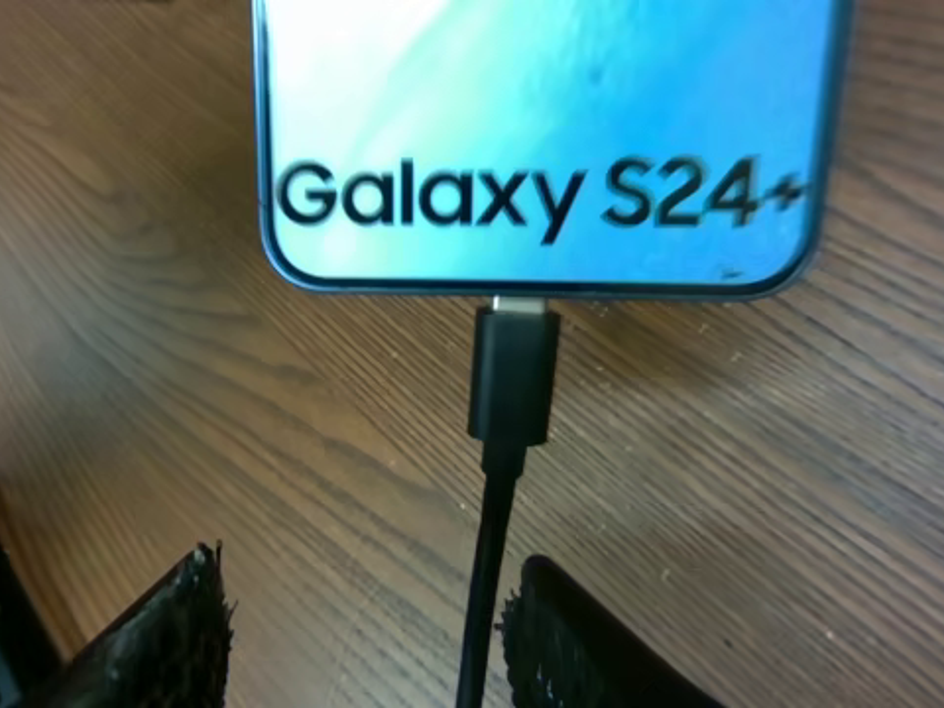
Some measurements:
to point at the phone how must the gripper move in left right and up down
Report lengths in cm. A rough figure will do.
right: 2 centimetres / up: 6 centimetres

Work out how far the phone is from the camera's viewpoint. Report lengths in cm. A rough figure will do.
8 centimetres

